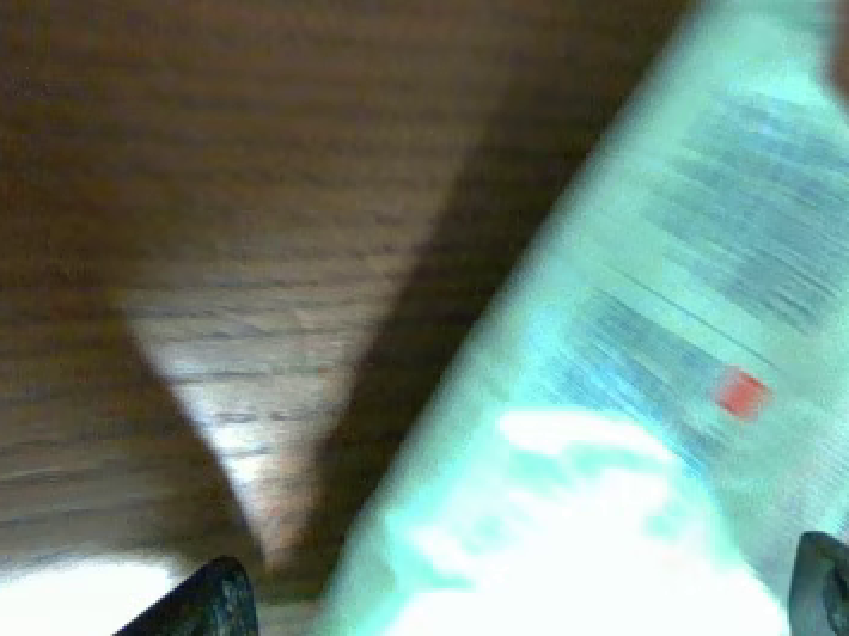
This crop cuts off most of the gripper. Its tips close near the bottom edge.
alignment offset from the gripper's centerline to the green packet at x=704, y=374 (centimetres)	3 right, then 2 up
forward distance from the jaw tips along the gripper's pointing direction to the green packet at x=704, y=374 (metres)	0.02
